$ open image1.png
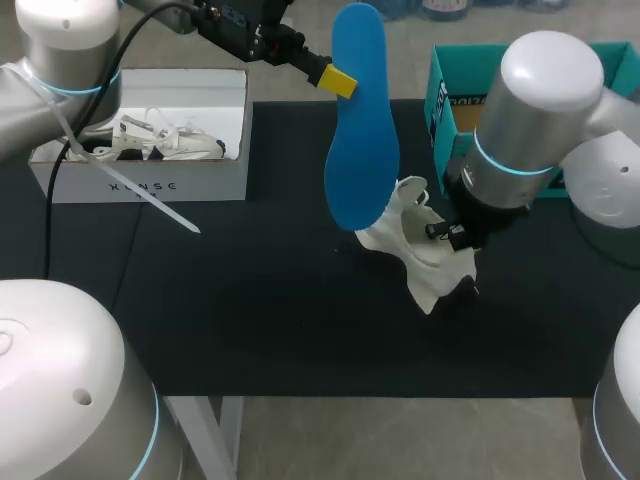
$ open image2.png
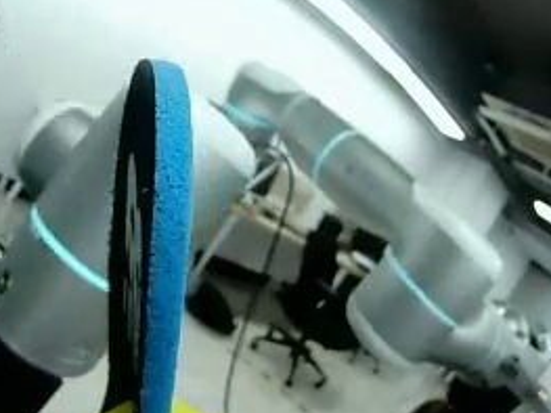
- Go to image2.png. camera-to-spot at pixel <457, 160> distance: 16.7 feet
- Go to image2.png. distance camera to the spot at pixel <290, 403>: 8.9 feet
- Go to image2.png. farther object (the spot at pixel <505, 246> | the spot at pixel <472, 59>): the spot at pixel <505, 246>
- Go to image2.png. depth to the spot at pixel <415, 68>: 12.1 feet
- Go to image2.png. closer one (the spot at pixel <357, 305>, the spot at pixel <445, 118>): the spot at pixel <357, 305>
